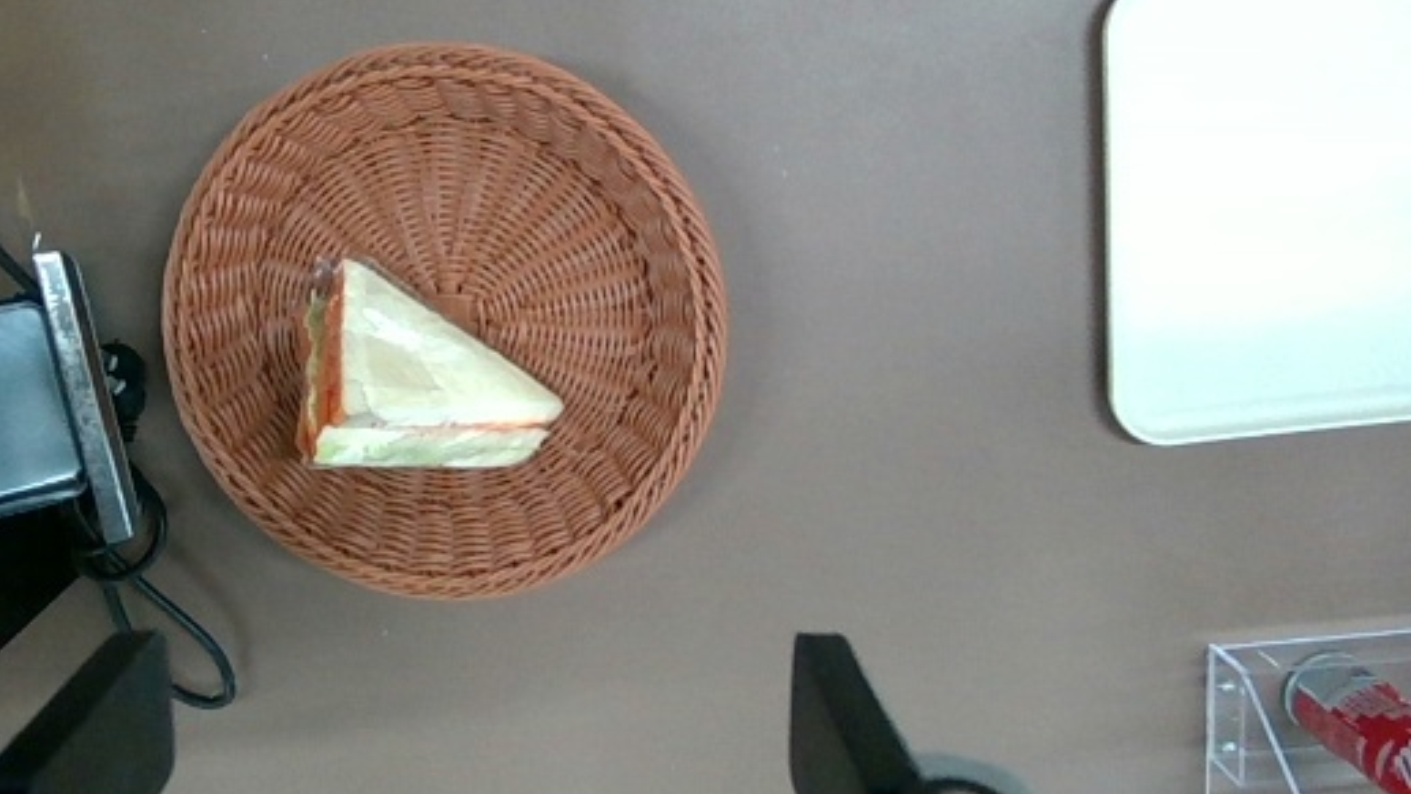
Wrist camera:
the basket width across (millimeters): 290
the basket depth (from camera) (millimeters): 561
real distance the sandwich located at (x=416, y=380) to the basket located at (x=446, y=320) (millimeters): 56
